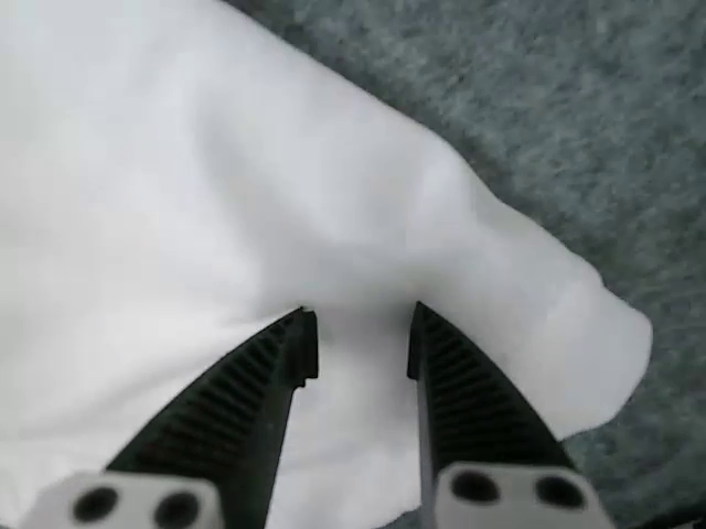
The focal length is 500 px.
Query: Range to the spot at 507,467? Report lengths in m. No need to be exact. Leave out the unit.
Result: 0.08
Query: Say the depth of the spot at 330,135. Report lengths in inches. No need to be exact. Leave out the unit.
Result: 4
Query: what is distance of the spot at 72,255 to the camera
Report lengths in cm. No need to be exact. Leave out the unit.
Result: 13
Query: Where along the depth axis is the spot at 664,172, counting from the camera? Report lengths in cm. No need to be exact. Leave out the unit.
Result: 11
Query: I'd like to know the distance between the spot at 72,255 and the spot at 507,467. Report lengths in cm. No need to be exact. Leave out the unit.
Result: 11
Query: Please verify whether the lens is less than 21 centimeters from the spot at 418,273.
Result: yes
